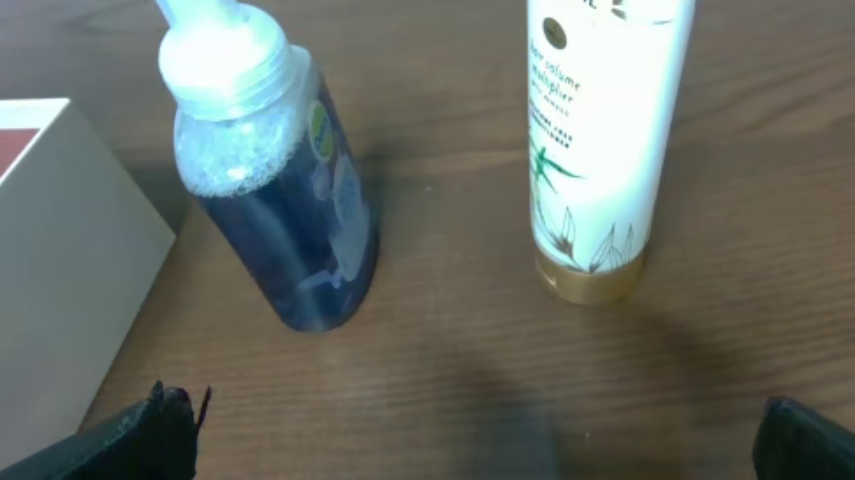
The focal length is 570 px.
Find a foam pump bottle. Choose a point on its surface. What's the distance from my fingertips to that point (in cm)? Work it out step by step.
Where the fingertips would meet: at (472, 441), depth ≈ 9.5 cm
Foam pump bottle: at (261, 148), depth ≈ 18.9 cm
Forward = object depth − fingertip depth = 18.9 − 9.5 = 9.4 cm
Right of the fingertips ≈ -7.0 cm
Down from the fingertips ≈ -6.2 cm
Straight-line distance = √(forward² + right² + down²) = √(9.4² + (-7.0)² + (-6.2)²) = 13.3 cm
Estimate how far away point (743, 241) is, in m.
0.262
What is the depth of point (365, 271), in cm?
26.3
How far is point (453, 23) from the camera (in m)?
0.414
